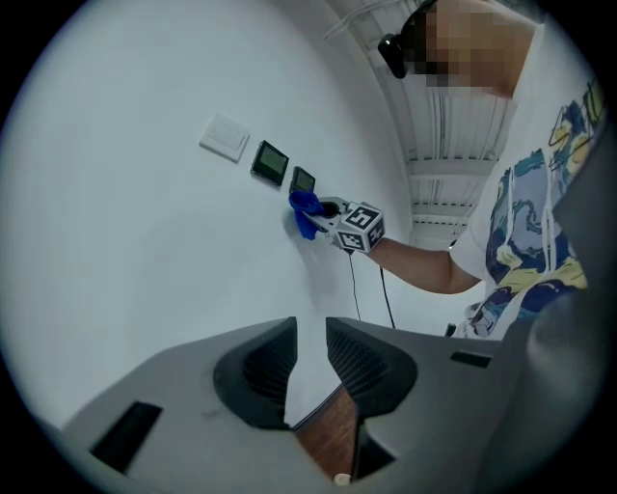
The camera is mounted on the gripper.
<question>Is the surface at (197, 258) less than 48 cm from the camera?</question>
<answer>yes</answer>
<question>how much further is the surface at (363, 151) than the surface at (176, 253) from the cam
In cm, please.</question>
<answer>about 55.7 cm</answer>
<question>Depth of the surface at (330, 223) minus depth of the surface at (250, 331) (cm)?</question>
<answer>about 26.8 cm</answer>
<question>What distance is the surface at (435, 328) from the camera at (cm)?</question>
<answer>about 173.0 cm</answer>
